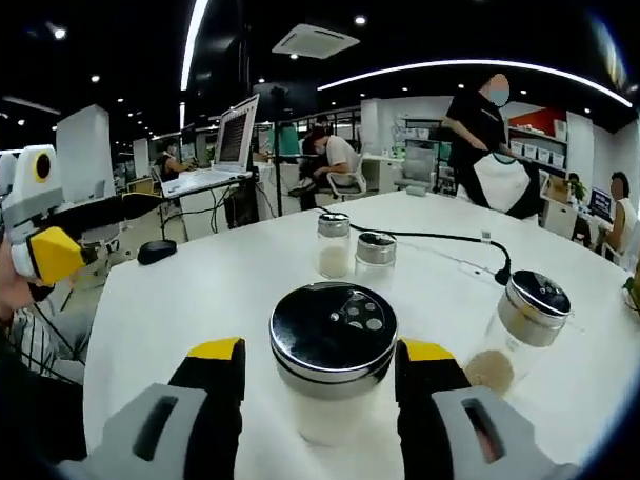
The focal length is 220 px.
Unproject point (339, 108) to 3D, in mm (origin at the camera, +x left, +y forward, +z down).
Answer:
(-541, 5412, -3657)

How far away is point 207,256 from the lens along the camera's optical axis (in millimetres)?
389

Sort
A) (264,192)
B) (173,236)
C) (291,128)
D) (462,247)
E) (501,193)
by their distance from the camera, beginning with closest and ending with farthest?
(462,247) < (501,193) < (291,128) < (264,192) < (173,236)

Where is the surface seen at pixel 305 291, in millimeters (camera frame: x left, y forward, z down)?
(6, 96, 22)

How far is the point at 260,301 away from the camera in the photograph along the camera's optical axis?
273 mm

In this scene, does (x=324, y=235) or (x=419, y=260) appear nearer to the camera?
(x=324, y=235)

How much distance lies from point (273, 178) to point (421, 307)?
1.85 meters

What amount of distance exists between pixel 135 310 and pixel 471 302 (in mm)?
480

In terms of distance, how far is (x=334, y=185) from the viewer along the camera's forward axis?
7.026ft

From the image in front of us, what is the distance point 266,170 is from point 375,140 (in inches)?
182.02

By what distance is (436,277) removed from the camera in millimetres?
311

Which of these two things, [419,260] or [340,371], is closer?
[340,371]

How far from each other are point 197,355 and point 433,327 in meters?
0.24

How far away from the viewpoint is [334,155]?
2053 millimetres

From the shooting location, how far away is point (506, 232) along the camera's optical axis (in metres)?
0.48

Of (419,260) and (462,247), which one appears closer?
(419,260)

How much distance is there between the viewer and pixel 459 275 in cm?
30.9

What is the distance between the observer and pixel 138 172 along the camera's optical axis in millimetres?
3756

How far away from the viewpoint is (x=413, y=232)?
1.581 feet

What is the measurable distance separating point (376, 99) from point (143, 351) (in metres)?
6.45

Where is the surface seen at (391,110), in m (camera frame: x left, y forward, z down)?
(-1.920, 5.057, -3.526)

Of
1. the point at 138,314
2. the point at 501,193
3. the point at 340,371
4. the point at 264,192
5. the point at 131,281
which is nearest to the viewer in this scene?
the point at 340,371

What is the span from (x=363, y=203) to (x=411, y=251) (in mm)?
344
